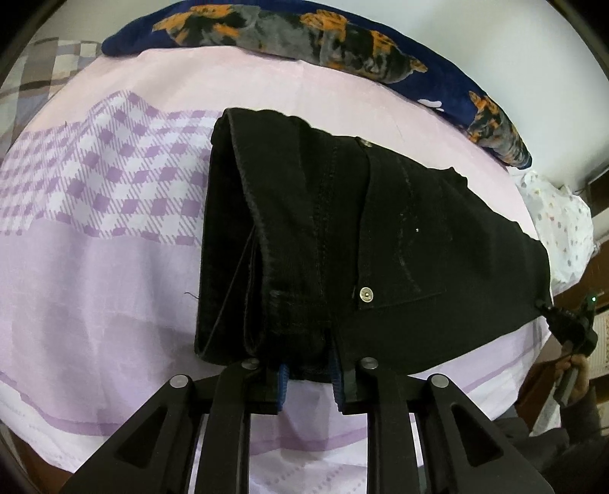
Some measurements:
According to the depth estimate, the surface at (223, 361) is 0.108 m from the camera.
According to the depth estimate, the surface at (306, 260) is 0.100 m from the camera.
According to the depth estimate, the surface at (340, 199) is 0.154 m from the camera.
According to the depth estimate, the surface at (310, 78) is 0.252 m from the camera.
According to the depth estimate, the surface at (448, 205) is 0.195 m from the camera.
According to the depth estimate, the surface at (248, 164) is 0.100 m from the camera.
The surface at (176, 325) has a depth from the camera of 0.109 m.
